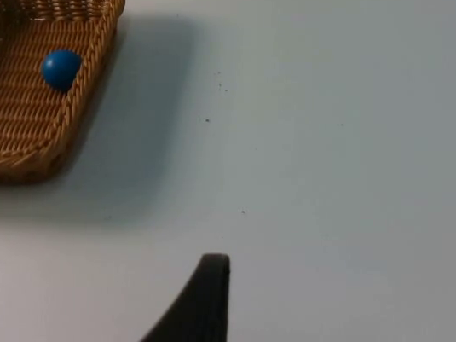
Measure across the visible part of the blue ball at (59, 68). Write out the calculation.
True size ≈ 4.0 cm
Endpoints: (51, 86), (67, 51)
Apparent size = √((67 − 51)² + (86 − 51)²) = 38 px
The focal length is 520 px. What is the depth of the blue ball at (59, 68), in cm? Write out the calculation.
Depth = focal length × true size ÷ apparent size = 520 × 4.0 ÷ 38 = 54.7 cm
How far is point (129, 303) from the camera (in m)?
0.409
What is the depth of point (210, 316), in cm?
8.7
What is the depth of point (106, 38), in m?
0.545
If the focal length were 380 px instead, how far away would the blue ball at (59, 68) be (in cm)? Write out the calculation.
Depth = focal length × true size ÷ apparent size = 380 × 4.0 ÷ 38 = 40.0 cm
